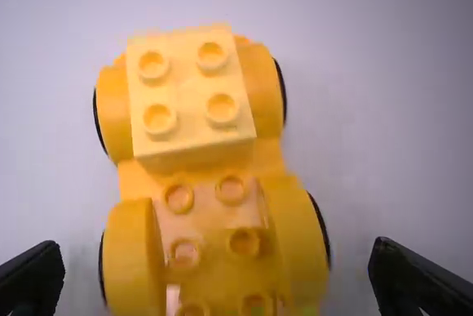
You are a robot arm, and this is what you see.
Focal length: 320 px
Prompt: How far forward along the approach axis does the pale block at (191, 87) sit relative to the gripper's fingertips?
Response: 1.7 cm

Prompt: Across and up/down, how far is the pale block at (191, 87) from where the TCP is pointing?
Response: Left 0.7 cm and up 4.7 cm

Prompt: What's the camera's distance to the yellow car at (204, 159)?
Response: 9.2 cm

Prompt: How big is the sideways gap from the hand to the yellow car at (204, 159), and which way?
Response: Left 0.3 cm

